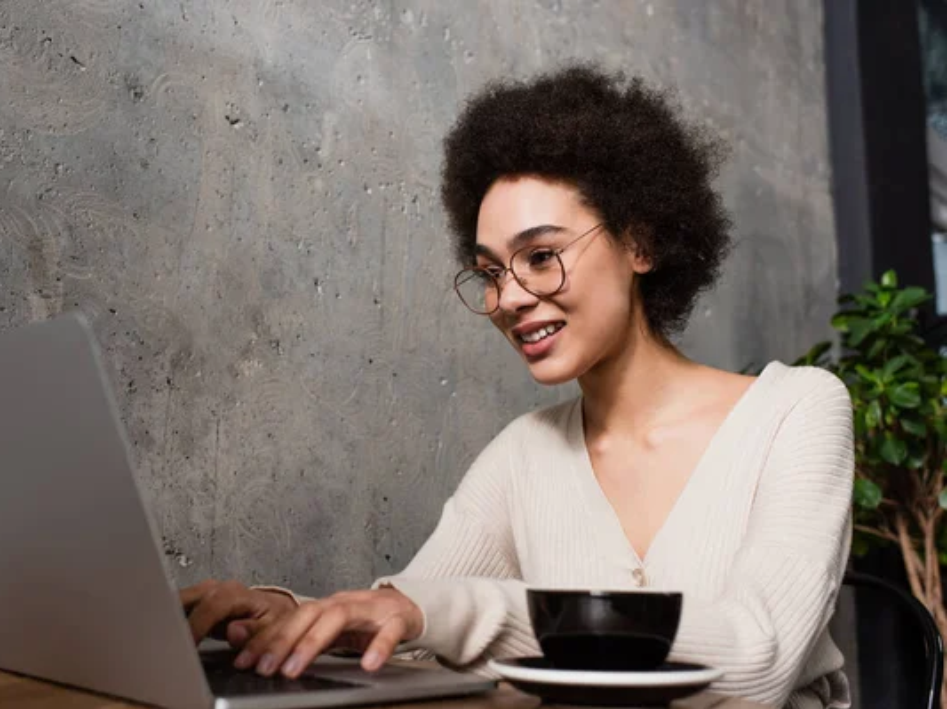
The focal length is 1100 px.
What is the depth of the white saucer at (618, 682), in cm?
71.6
